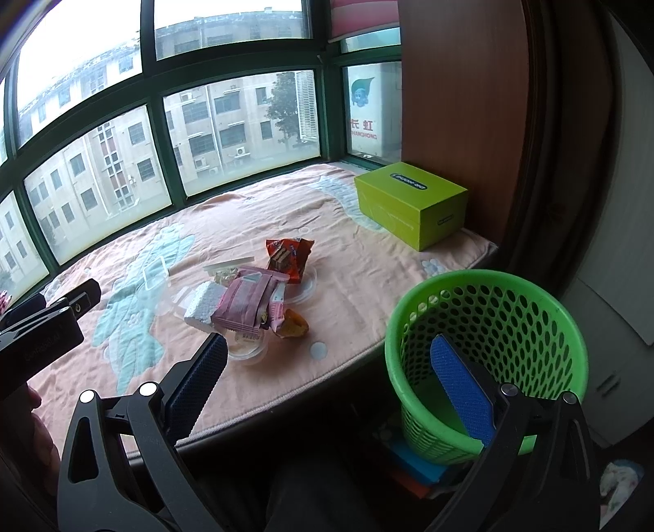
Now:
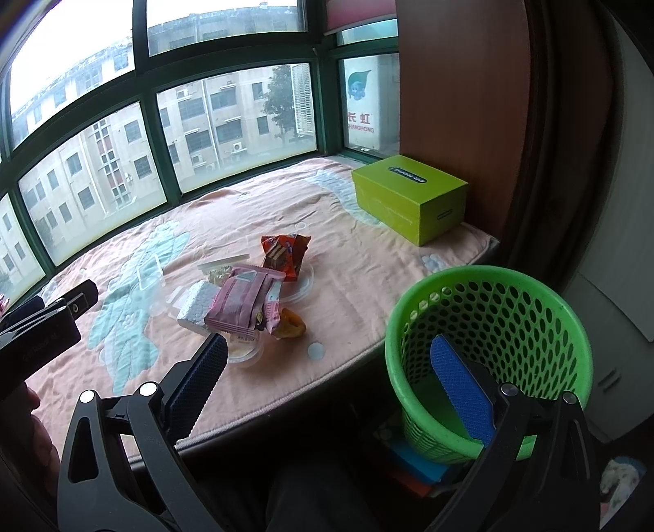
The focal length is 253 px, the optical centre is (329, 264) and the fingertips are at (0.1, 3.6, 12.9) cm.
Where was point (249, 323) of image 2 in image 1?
[254, 322]
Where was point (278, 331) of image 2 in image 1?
[282, 330]
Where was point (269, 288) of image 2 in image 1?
[274, 289]
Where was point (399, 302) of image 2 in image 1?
[399, 303]
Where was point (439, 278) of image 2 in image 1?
[438, 282]
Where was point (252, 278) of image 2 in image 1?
[258, 279]
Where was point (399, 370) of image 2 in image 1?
[399, 369]
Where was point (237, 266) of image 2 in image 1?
[243, 268]
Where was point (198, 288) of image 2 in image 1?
[205, 288]
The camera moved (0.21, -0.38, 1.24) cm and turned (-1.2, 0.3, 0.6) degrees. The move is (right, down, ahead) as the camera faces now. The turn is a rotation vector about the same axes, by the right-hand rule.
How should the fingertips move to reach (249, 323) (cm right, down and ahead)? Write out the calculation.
In image 1: (254, 322)
Lens distortion: small
With the camera's turn undone = (254, 322) rotated by (1.2, -0.3, -0.6) degrees = (253, 317)
Disparity in y = 317 - 323 = -6 px, too small to triangulate
Depth by eye: about 26.3 cm
Right of the camera: about -8.8 cm
Down from the camera: about 6.5 cm
Offset = (right, down, depth) - fingertips = (-8.8, 6.5, 26.3) - (0.1, 3.6, 12.9) = (-8.9, 2.9, 13.4) cm
Between the fingers? no
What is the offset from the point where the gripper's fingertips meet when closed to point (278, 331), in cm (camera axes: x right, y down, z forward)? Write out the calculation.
In image 1: (282, 330)
Lens distortion: small
With the camera's turn undone = (282, 330) rotated by (1.2, -0.3, -0.6) degrees = (282, 325)
Disparity in y = 325 - 331 = -6 px, too small to triangulate
Depth by eye: about 29.2 cm
Right of the camera: about -6.0 cm
Down from the camera: about 8.0 cm
Offset = (right, down, depth) - fingertips = (-6.0, 8.0, 29.2) - (0.1, 3.6, 12.9) = (-6.1, 4.4, 16.3) cm
Between the fingers? no
